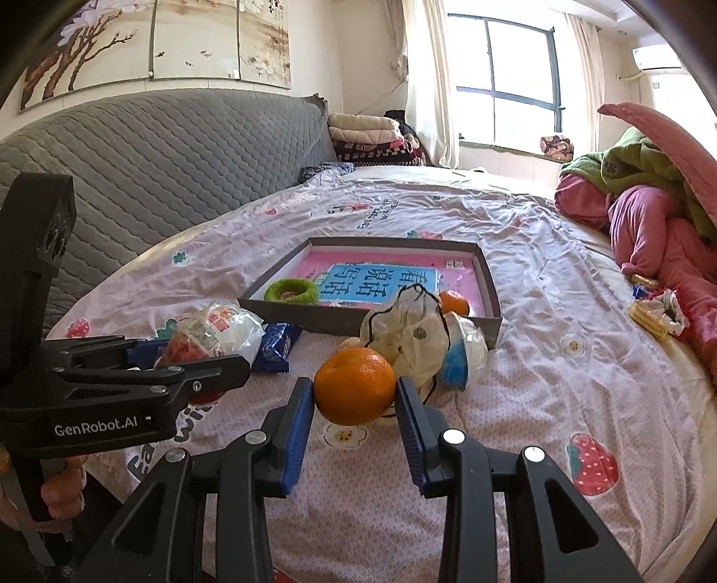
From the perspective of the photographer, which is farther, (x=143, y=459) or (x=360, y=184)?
(x=360, y=184)

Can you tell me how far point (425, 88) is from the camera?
1919mm

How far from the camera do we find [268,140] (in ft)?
3.618

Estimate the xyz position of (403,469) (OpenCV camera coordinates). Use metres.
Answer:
(0.033, 0.108, 0.168)

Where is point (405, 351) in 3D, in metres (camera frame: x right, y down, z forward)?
(0.033, 0.025, 0.181)

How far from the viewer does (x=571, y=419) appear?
0.540ft

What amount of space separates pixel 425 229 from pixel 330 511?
553mm

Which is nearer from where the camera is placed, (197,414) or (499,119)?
(197,414)

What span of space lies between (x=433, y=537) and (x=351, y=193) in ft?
3.056

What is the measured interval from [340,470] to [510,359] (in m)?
0.188

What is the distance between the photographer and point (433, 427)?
0.275 feet

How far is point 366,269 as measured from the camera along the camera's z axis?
0.424 m

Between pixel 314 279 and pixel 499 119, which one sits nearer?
pixel 314 279

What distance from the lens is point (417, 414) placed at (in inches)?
3.51

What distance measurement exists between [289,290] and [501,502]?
341mm

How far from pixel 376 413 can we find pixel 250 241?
1.699 feet

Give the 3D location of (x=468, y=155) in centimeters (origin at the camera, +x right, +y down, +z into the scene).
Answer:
(115.1, -162.6, 231.6)

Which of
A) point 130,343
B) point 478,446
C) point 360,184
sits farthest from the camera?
point 360,184

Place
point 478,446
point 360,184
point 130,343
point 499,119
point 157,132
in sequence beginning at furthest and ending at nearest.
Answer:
point 499,119 > point 360,184 > point 157,132 > point 130,343 > point 478,446

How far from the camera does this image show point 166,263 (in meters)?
0.506

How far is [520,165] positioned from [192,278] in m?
3.032

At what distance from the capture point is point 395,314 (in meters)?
0.223

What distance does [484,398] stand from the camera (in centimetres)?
20.6
